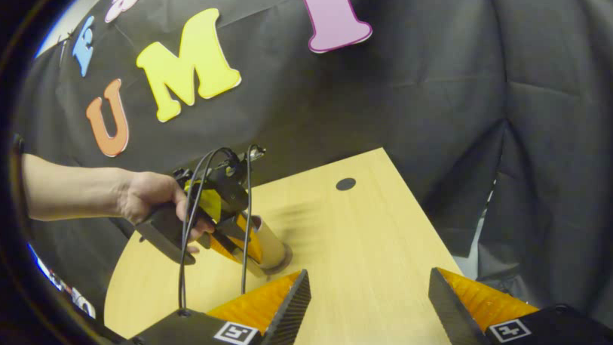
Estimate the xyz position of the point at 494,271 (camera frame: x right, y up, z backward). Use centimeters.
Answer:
(90.1, -59.4, -85.0)

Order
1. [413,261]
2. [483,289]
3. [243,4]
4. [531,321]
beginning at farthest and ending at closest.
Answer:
[243,4] → [413,261] → [483,289] → [531,321]

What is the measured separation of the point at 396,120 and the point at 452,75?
0.769 ft

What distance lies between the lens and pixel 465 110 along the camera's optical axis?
59.4cm

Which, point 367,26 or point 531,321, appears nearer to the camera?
point 531,321

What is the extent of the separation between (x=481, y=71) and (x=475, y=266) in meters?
1.126

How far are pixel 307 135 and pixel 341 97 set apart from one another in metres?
0.174

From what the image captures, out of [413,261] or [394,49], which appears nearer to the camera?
[413,261]

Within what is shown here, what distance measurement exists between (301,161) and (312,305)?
0.531m

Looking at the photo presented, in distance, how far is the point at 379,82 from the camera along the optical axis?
626 millimetres

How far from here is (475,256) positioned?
1022 millimetres

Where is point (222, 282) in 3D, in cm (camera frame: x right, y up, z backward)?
(-22.7, -30.3, -52.8)

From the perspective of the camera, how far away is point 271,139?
2.525 ft

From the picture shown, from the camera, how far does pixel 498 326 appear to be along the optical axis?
52 millimetres

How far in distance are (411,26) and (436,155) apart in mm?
475

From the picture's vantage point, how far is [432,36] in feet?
1.665

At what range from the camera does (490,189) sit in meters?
0.767

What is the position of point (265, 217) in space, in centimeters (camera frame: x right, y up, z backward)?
(-12.7, -14.9, -70.2)

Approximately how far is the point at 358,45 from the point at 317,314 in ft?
2.359

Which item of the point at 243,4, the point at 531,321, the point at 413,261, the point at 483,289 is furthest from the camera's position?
the point at 243,4

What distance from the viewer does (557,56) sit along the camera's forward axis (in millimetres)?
256

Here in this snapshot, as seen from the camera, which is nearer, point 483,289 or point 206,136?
point 483,289

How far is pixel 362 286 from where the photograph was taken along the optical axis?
0.389 meters
